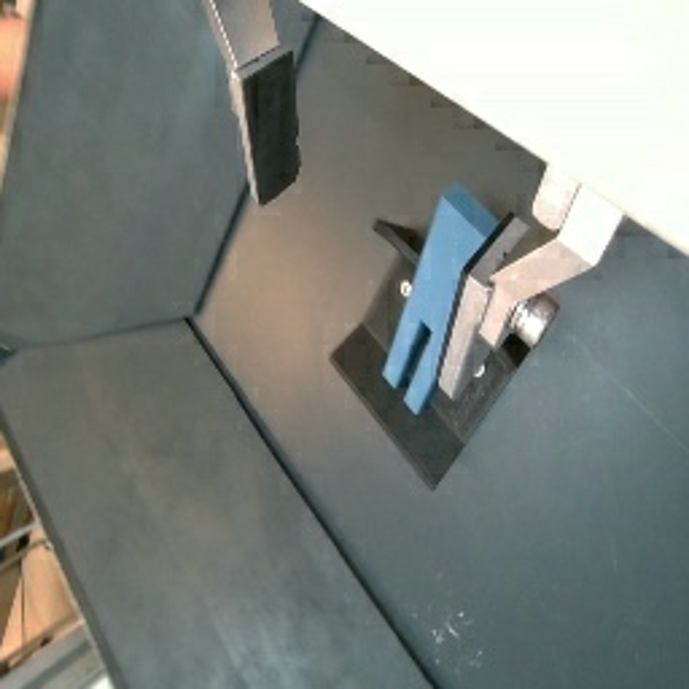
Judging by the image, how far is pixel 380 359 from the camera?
36.8cm

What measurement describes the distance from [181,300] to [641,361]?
17.29 inches

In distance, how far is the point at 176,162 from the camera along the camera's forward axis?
42.0 centimetres

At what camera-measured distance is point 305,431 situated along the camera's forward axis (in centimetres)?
43.2

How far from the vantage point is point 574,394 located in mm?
307

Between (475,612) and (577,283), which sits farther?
(475,612)

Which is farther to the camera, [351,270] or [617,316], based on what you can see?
[351,270]

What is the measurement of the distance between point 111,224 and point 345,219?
0.250 m

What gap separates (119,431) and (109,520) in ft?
0.230

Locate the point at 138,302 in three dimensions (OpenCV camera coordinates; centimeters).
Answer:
(-22.7, -3.6, 48.0)

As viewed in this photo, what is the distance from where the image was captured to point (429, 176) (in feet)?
1.140

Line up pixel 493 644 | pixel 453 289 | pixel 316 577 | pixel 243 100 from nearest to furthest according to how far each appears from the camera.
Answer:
pixel 243 100 < pixel 453 289 < pixel 493 644 < pixel 316 577

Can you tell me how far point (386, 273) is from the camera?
373mm

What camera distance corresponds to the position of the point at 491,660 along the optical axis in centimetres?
35.3

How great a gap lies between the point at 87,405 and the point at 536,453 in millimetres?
452

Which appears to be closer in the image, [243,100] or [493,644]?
[243,100]

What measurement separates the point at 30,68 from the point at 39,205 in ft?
0.319

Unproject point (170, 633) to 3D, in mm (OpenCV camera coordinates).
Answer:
(-153, 200, 383)

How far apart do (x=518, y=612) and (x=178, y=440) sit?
34.6 cm

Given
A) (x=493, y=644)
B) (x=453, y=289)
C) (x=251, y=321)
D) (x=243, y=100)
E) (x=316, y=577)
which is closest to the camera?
(x=243, y=100)

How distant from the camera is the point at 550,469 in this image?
31.9cm

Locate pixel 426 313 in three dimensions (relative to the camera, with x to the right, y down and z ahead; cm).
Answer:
(6.2, -1.6, 28.9)

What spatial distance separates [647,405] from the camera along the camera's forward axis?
0.285 m
